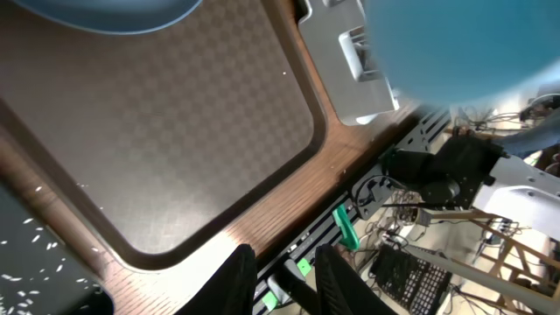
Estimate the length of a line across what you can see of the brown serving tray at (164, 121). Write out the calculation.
Actual size ≈ 33.5 cm
Edges: (8, 136), (325, 133)
Size in the image = √((325 - 8)² + (136 - 133)²) = 317 px
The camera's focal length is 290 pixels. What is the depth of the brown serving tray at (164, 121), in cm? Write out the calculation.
Depth = focal length · actual size / size in the image = 290 · 33.5 / 317 = 30.6 cm
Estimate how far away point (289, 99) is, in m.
0.378
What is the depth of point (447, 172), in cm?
35.3
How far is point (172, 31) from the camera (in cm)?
29.5
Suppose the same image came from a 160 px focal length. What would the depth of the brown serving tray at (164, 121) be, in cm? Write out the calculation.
Depth = focal length · actual size / size in the image = 160 · 33.5 / 317 = 16.9 cm
